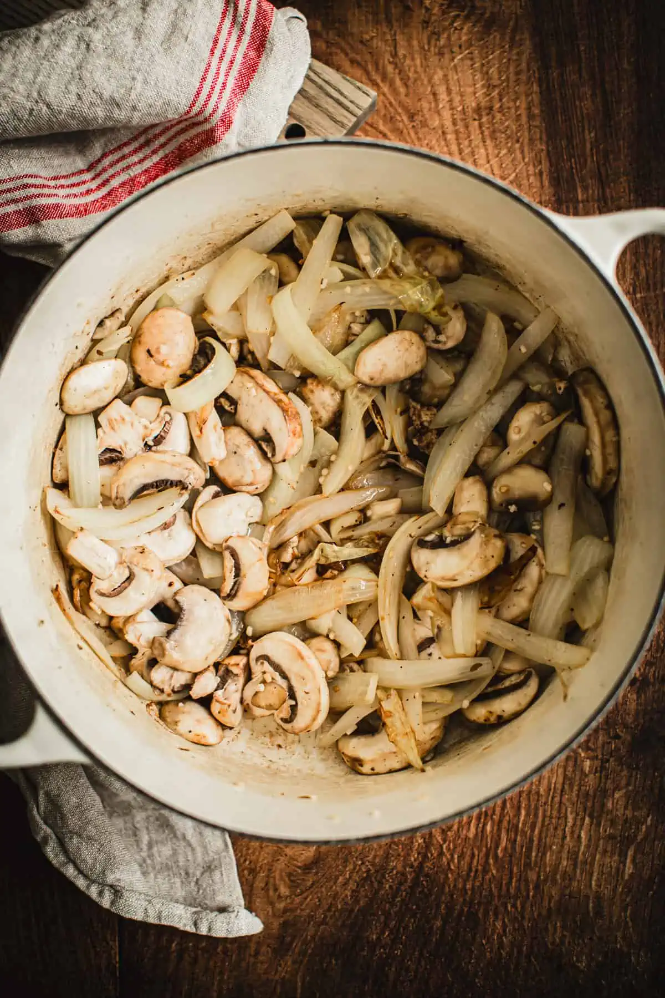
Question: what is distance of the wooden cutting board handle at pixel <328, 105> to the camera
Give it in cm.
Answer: 42.8 cm.

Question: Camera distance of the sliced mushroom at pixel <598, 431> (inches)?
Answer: 15.7 in.

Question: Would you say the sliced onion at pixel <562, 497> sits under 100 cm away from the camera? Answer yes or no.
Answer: Yes.

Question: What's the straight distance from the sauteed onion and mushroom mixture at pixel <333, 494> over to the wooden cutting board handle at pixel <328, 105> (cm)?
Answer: 16.8 cm.

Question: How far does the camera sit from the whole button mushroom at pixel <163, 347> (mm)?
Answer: 409 mm.

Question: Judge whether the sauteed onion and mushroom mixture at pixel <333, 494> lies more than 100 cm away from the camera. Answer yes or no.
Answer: No.

